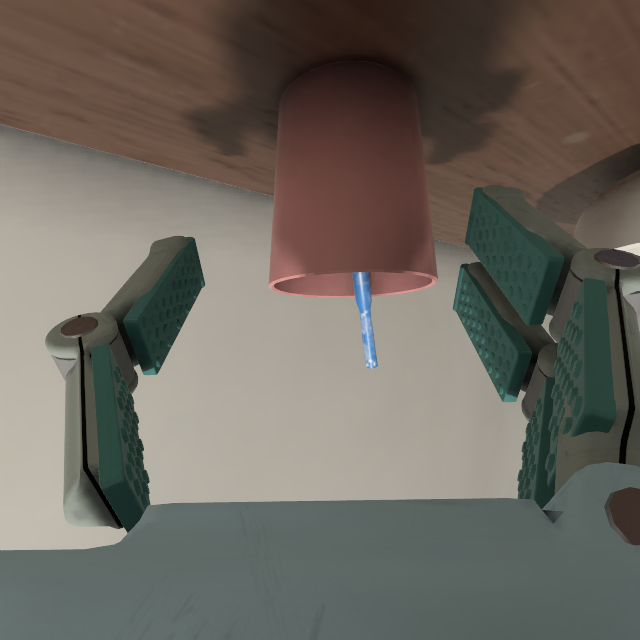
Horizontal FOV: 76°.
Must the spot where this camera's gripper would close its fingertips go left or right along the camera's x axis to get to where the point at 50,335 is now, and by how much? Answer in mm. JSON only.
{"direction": "left", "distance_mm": 63}

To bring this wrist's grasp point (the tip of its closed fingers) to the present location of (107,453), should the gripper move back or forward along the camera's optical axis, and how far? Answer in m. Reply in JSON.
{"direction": "back", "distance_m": 0.064}

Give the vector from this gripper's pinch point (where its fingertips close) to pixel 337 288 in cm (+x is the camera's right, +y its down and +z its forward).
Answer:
(0.5, 0.0, 6.4)

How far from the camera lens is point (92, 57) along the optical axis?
0.455ft

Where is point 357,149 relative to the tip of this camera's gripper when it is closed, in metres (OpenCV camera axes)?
(0.009, -0.042, 0.007)

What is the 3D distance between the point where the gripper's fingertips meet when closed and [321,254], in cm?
0.8

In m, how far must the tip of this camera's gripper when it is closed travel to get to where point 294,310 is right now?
0.162

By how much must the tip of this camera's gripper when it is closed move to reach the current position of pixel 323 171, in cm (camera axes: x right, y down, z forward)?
(-0.2, -3.5, 0.8)

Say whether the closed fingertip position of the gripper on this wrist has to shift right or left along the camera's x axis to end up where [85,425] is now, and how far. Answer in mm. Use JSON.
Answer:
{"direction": "left", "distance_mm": 44}

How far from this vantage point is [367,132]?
13.7cm

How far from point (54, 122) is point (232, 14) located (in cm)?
10.4

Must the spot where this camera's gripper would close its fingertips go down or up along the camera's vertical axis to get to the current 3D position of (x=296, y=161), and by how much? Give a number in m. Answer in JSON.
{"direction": "up", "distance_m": 0.041}

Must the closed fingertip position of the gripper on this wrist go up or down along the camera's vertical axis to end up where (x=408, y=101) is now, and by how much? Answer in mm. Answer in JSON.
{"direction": "up", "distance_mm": 64}

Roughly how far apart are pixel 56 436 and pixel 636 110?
30.0cm

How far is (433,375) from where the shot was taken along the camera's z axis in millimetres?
390

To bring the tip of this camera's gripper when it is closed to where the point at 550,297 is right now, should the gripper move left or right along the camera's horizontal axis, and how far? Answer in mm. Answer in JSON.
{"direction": "right", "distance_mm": 48}

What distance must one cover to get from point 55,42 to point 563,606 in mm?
182

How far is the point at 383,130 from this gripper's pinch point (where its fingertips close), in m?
0.054

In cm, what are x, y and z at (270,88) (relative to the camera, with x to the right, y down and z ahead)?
(-1.9, -8.9, 15.7)

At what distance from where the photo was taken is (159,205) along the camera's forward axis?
0.234 m
